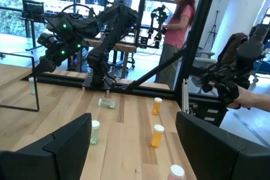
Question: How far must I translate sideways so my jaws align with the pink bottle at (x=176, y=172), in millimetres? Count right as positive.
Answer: +100

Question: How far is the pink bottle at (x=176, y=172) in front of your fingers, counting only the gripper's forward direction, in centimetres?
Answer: 14.2

